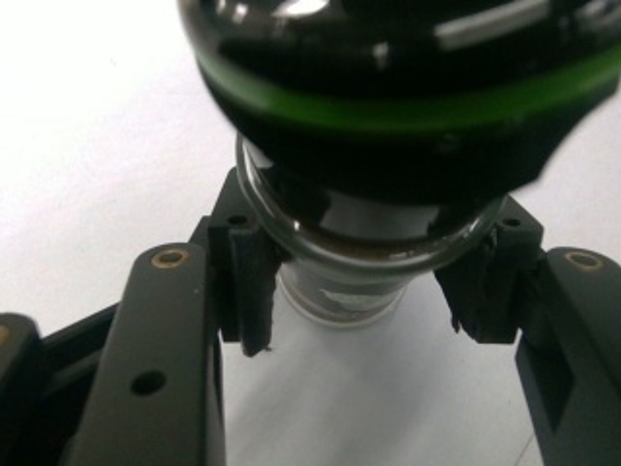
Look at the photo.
distance camera to point <427, 358> ... 12.7 centimeters
distance point <229, 218> to point <507, 249> ... 4.1 centimeters
3D distance between point <86, 284> and point <422, 358> ... 10.8 centimeters
point <24, 395> vs point <422, 358> nearer camera ... point <24, 395>
depth reading for point <86, 284> ... 13.6 centimeters
